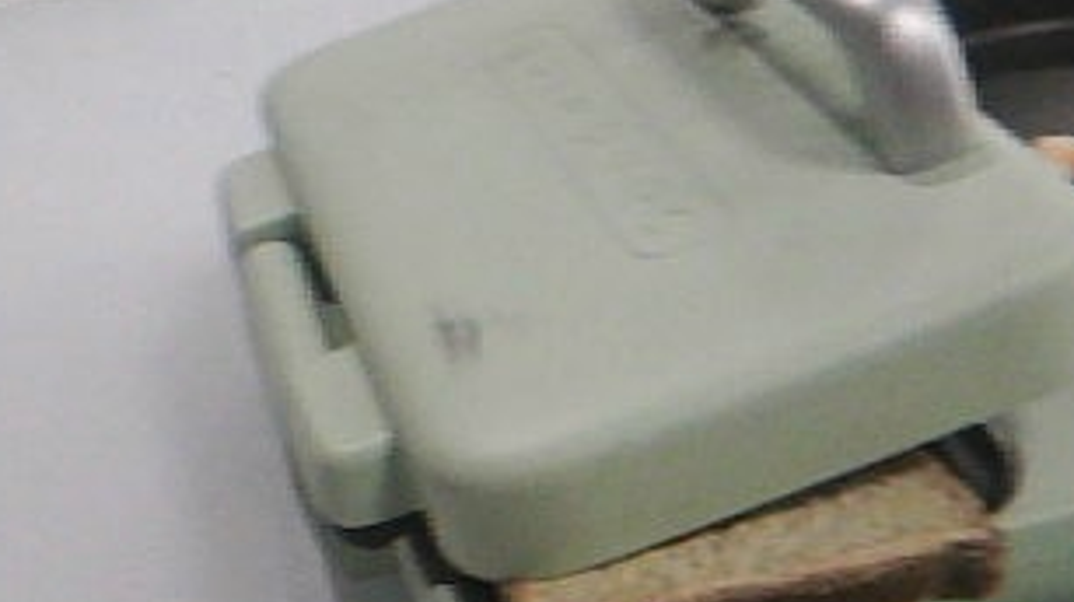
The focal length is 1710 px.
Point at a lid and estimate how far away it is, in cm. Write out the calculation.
Position in the image: (673, 246)
Edge pixels: (346, 331), (972, 95)
Span in pixels = sqrt((972 - 346)^2 + (331 - 95)^2) = 669 px
Physical span: about 15.6 cm
Distance = focal length * physical span / span in pixels = 1710 * 15.6 / 669 = 39.9 cm
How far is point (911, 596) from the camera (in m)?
0.369
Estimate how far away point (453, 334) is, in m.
0.401
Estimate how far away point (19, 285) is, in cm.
65.4
